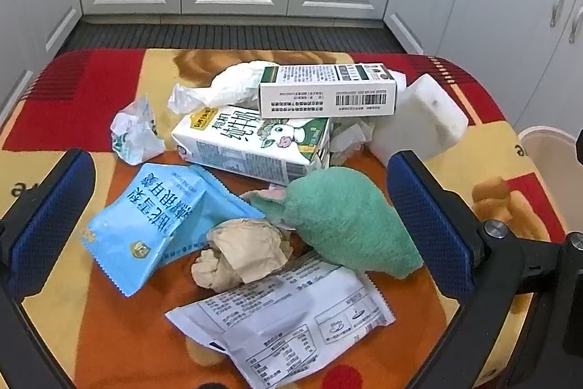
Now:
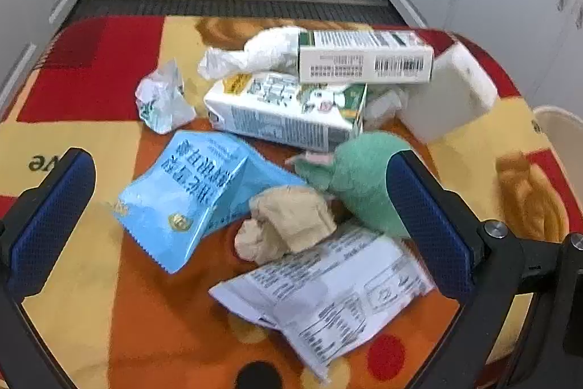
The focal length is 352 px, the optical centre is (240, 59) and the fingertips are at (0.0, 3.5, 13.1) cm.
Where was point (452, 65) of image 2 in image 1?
[417, 97]
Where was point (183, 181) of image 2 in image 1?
[146, 211]
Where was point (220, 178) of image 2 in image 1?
[178, 210]
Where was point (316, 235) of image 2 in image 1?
[266, 267]
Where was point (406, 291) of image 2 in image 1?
[362, 324]
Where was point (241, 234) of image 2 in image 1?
[198, 263]
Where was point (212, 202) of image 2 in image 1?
[170, 232]
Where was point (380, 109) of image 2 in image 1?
[345, 142]
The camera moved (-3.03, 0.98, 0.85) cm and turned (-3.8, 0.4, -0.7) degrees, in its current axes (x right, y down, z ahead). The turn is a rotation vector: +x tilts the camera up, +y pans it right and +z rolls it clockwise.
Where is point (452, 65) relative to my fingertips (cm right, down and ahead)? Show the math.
In image 1: (417, 97)
Lens distortion: too large to triangulate
Depth ≈ 22.7 cm
Right of the camera ≈ 15.8 cm
Down from the camera ≈ 0.5 cm
From the fingertips = (right, down, depth) - fingertips = (15.8, 0.5, 22.7) - (0.0, 3.5, 13.1) = (15.8, -3.0, 9.6) cm
Would closing now pinch that exact spot? no
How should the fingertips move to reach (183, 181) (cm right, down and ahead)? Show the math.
In image 1: (146, 211)
Lens distortion: too large to triangulate
Depth ≈ 21.9 cm
Right of the camera ≈ -3.8 cm
Down from the camera ≈ 8.0 cm
From the fingertips = (right, down, depth) - fingertips = (-3.8, 8.0, 21.9) - (0.0, 3.5, 13.1) = (-3.8, 4.5, 8.8) cm
Would closing now pinch that exact spot? no
